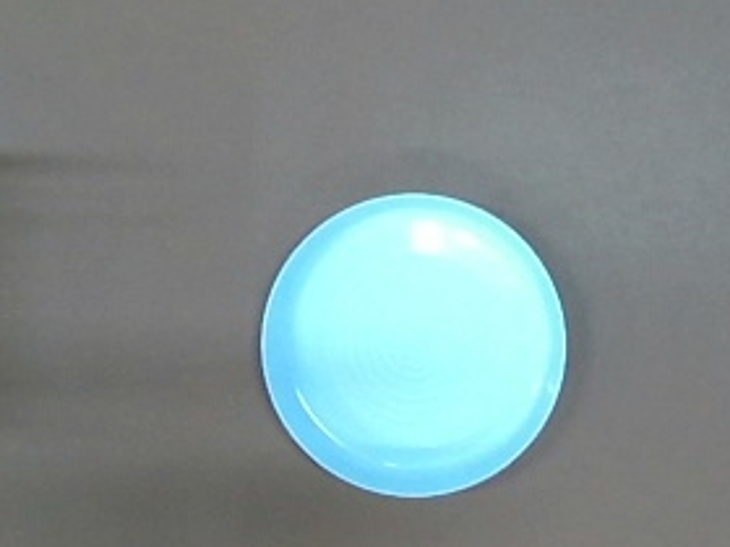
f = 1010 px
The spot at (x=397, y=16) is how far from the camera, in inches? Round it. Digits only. 25
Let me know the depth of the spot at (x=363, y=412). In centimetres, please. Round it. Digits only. 63
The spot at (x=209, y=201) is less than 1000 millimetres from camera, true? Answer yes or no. Yes.
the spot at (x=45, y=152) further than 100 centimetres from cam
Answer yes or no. No.
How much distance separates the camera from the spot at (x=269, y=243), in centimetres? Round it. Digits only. 63
